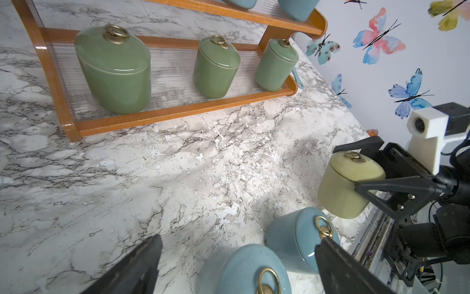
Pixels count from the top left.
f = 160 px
What's the minimum gripper opening that fits around the green canister at (279, 58)?
7 centimeters
depth of the blue canister at (297, 231)
20 centimeters
